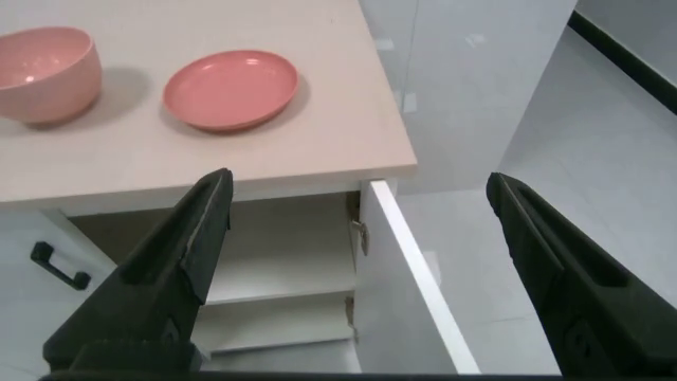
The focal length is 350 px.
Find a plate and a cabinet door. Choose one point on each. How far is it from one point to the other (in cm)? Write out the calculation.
Plate: pixel (230, 87), depth ≈ 47.5 cm
Cabinet door: pixel (407, 276), depth ≈ 34.5 cm
Gap in the image plane ≈ 31.3 cm
Depth gap = 47.5 − 34.5 = 13.0 cm
Straight-line distance = √(gap in the image plane² + depth gap²) = √(31.3² + 13.0²) = 33.9 cm
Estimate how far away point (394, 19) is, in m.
0.882
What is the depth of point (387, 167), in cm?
38.6
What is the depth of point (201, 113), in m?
0.433
